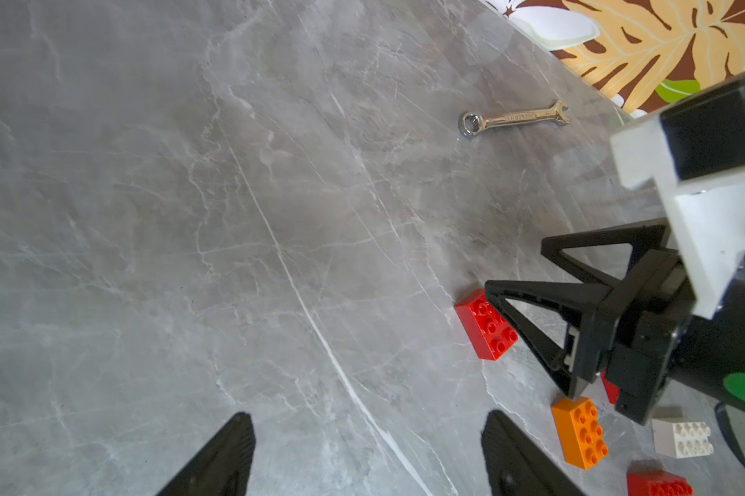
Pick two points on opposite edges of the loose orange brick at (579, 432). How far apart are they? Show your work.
Physical size ≈ 3.9 cm
Opposite edges: (559, 438), (601, 427)
Apparent size = √((601 - 559)² + (438 - 427)²) = 43 px
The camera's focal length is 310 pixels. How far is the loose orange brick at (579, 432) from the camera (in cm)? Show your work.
Distance = focal length · physical size / apparent size = 310 · 3.9 / 43 = 28.1 cm
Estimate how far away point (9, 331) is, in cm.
15.8
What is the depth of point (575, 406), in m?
0.276
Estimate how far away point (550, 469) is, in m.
0.070
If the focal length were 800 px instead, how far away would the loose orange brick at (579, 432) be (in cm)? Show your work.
Distance = focal length · physical size / apparent size = 800 · 3.9 / 43 = 72.6 cm
